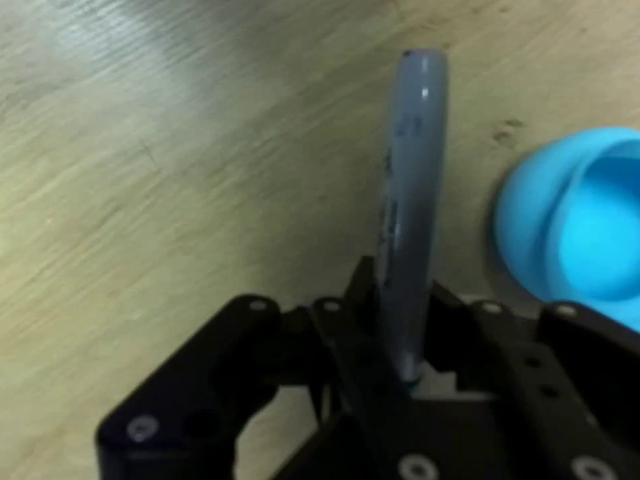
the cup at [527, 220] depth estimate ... 25.9 centimetres.
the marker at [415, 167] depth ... 11.8 centimetres.
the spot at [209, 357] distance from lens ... 10.2 centimetres.
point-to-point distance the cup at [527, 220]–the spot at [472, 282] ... 6.7 centimetres.
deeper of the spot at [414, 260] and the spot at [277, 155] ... The spot at [277, 155].
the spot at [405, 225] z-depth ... 12.2 centimetres.
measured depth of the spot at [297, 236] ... 28.3 centimetres.
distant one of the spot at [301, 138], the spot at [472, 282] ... The spot at [472, 282].
